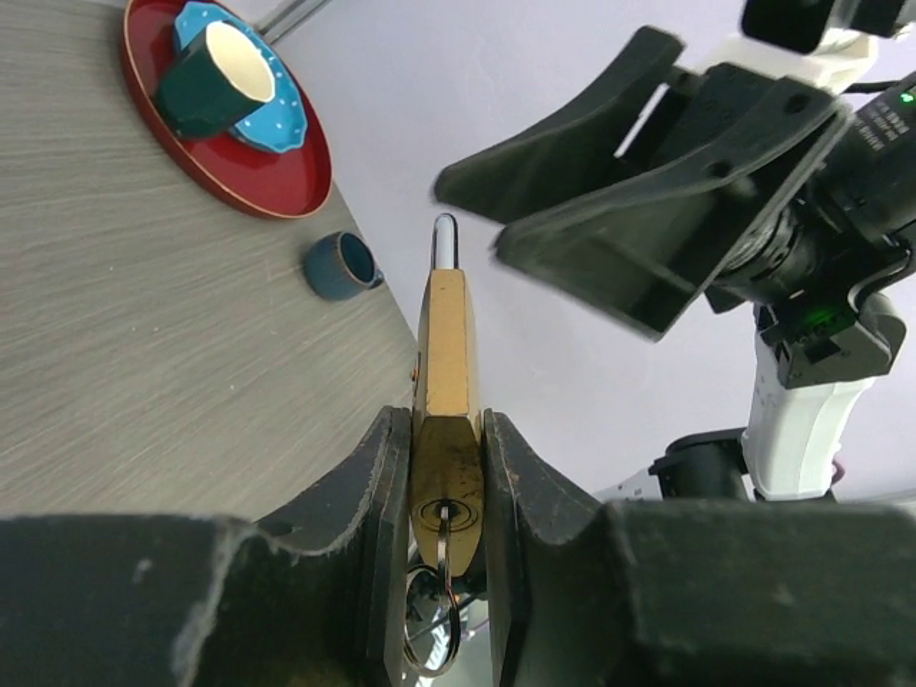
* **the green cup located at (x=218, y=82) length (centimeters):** 12.3
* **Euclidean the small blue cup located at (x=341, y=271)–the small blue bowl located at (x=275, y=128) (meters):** 0.230
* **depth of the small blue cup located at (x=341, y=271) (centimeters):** 70.2
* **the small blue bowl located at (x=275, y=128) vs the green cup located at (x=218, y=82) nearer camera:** green cup
